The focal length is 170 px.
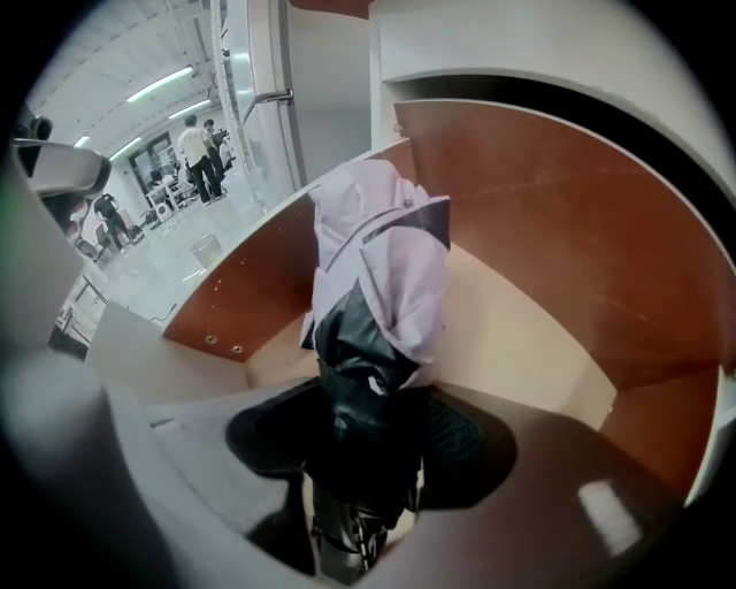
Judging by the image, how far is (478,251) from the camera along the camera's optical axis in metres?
0.145

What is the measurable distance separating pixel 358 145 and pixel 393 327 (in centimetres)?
37.7

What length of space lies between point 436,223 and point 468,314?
9.2 cm

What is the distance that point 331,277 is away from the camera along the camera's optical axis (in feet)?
0.257

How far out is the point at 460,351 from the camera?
0.122 meters

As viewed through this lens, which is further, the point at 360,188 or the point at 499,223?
the point at 499,223

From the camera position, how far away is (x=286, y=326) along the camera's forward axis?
16.3 cm

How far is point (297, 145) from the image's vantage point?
22.4cm

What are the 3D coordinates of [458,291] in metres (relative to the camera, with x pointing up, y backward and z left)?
(0.002, -0.144, -0.078)

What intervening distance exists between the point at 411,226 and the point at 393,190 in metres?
0.021

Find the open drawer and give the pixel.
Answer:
(553, 229)

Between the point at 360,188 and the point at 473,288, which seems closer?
the point at 360,188

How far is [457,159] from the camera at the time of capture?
9.7 centimetres

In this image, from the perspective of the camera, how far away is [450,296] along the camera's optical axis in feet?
0.473

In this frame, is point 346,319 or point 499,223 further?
point 499,223

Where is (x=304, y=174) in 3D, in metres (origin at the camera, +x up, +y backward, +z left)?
(0.214, -0.264, 0.116)

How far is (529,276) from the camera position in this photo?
112mm
